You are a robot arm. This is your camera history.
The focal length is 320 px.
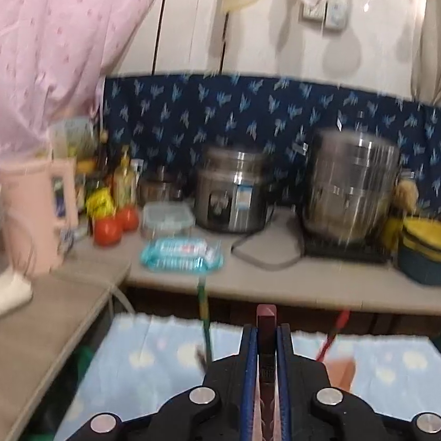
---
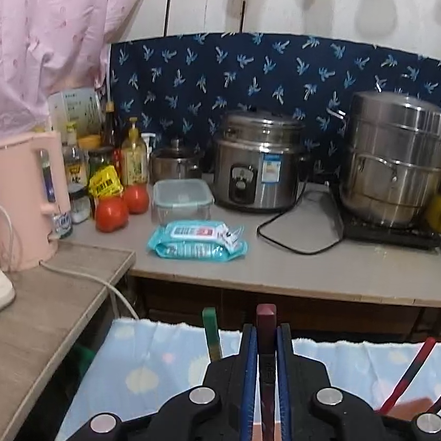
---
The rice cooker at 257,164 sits 80 cm from the camera.
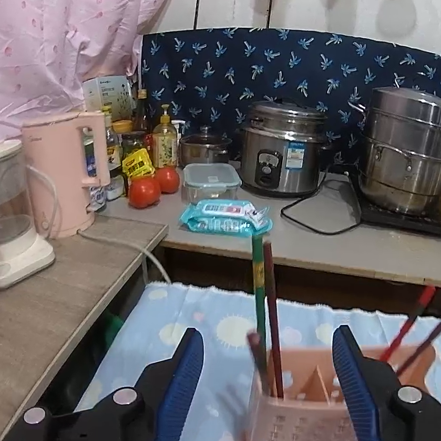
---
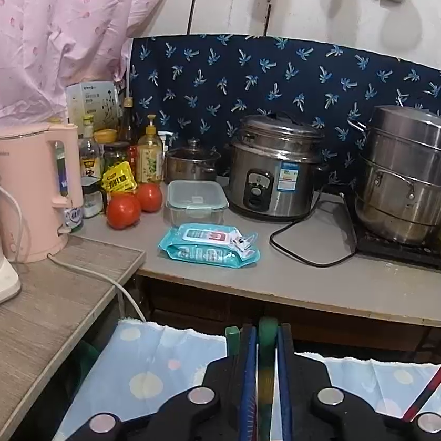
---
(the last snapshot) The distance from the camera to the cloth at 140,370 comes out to 40 cm.
